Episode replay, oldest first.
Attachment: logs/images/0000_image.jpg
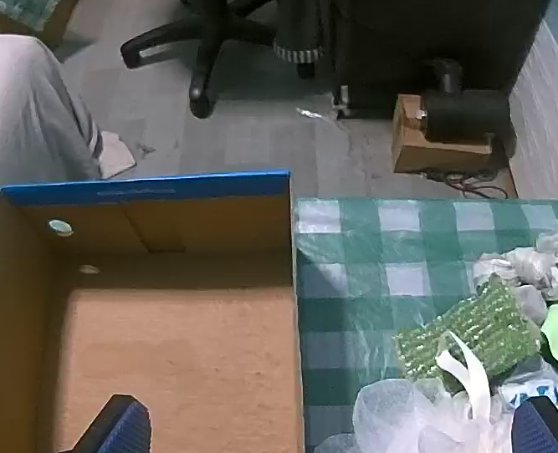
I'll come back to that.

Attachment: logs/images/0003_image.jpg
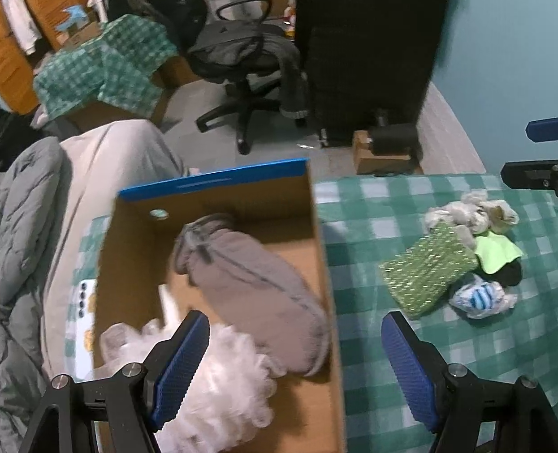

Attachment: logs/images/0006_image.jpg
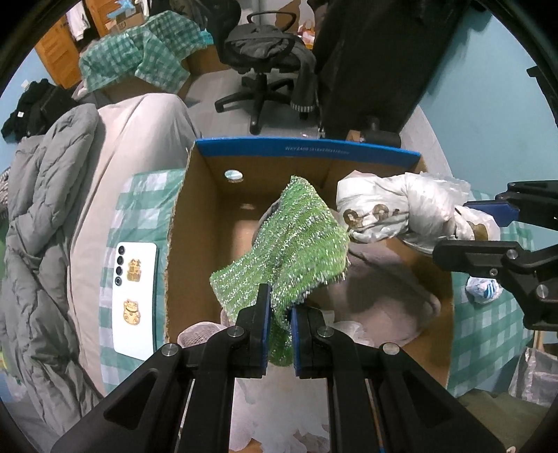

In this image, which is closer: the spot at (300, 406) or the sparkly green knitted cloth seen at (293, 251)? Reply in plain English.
It's the sparkly green knitted cloth seen at (293, 251).

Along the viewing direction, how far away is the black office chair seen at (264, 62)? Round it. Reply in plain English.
Estimated at 73 cm.

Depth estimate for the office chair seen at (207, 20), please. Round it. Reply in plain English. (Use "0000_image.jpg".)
That's 143 cm.

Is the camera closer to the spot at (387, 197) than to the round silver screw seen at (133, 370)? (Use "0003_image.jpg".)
nope

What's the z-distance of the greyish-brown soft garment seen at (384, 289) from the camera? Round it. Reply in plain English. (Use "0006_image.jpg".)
Looks like 18 cm.

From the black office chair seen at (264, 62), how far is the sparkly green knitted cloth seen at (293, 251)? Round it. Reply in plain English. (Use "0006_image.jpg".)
99 cm

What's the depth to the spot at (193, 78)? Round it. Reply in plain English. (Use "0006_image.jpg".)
Estimated at 137 cm.

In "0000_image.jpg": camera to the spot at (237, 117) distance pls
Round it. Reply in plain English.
Approximately 143 cm.

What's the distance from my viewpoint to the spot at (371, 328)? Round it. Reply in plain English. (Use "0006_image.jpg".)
Close to 18 cm.

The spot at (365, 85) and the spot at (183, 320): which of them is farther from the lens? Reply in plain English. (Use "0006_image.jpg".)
My answer is the spot at (365, 85).

